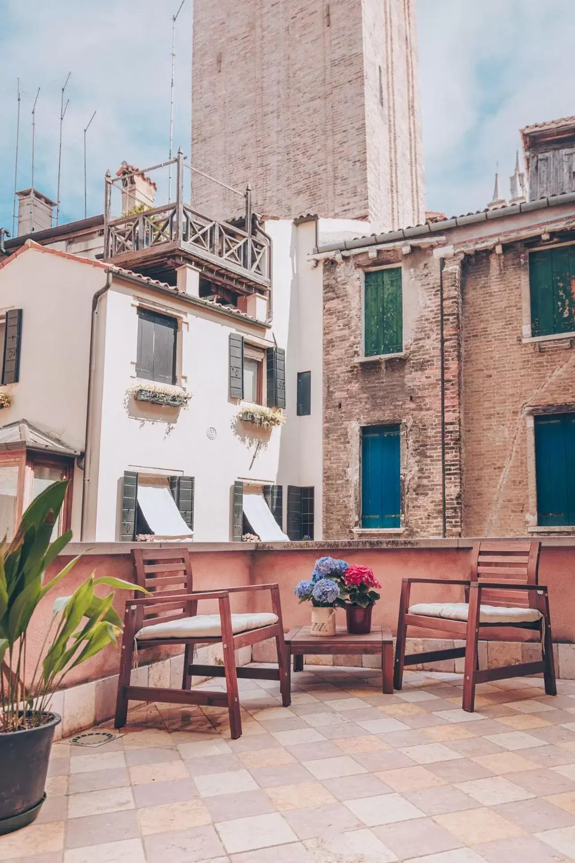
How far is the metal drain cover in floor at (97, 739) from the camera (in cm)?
360.0
